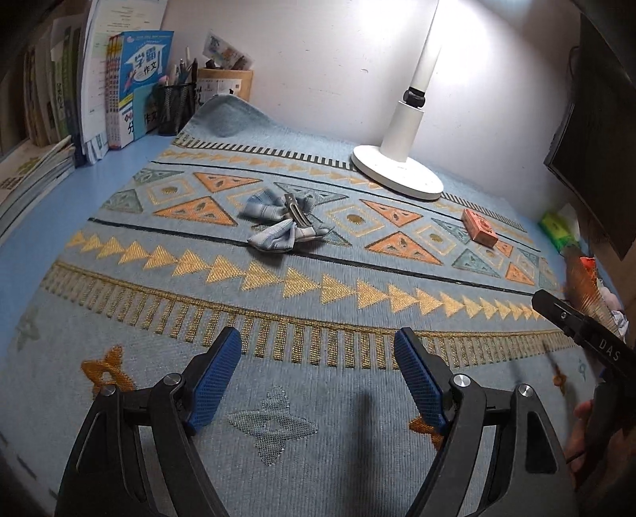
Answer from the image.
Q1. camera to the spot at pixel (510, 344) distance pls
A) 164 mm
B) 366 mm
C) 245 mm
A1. A

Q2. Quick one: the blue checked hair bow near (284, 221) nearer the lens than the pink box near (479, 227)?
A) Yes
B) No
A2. A

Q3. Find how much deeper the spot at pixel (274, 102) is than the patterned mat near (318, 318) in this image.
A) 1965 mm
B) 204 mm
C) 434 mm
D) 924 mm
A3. B

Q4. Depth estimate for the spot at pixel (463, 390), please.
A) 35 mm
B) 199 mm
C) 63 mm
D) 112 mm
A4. C

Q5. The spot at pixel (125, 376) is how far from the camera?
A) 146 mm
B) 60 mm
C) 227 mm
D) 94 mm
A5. D

